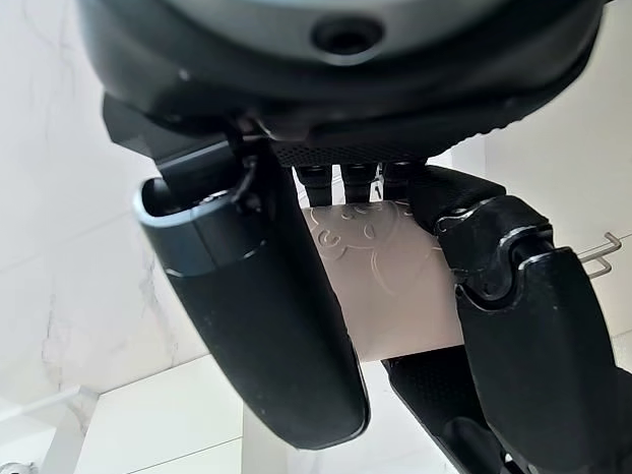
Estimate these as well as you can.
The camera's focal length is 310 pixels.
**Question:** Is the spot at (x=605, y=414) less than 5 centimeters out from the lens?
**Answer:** no

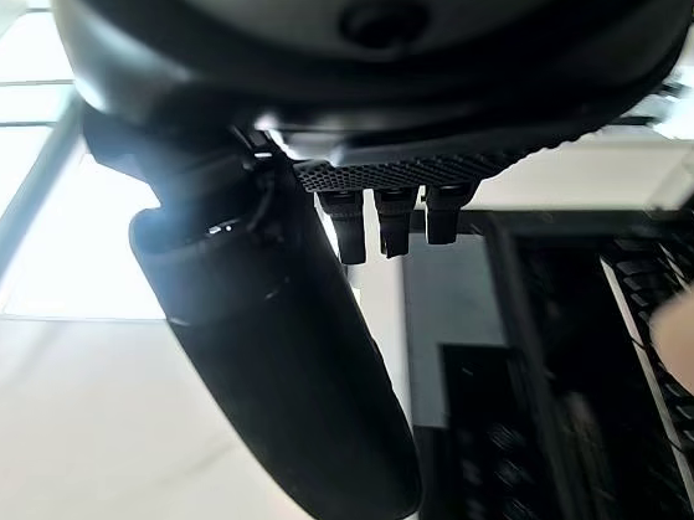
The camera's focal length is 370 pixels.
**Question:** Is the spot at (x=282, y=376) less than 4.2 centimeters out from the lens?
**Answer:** no

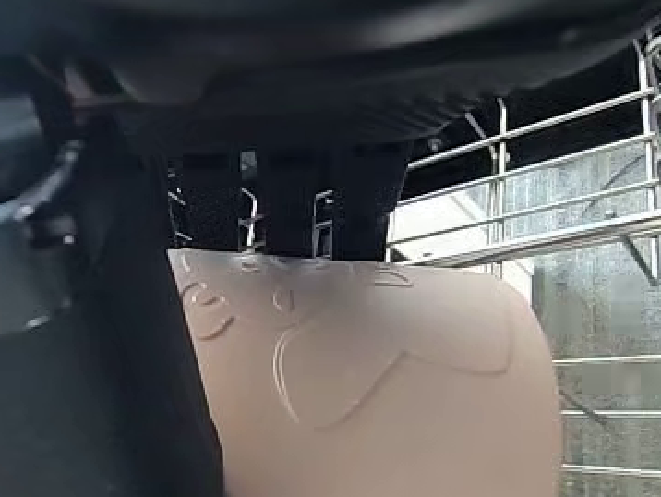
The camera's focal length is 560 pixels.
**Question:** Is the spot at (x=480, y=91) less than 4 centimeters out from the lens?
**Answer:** no

